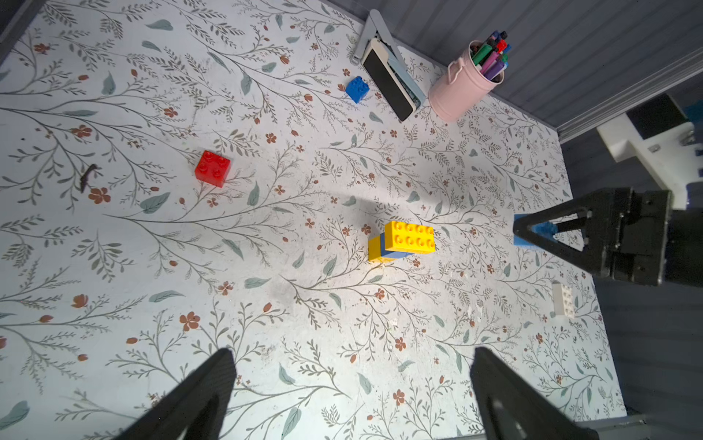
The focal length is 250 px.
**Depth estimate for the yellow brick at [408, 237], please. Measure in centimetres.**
30.5cm

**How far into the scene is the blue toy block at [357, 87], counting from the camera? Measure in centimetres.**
44.9cm

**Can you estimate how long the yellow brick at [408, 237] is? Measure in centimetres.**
6.7cm

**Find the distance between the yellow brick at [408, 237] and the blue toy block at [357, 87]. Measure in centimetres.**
29.2cm

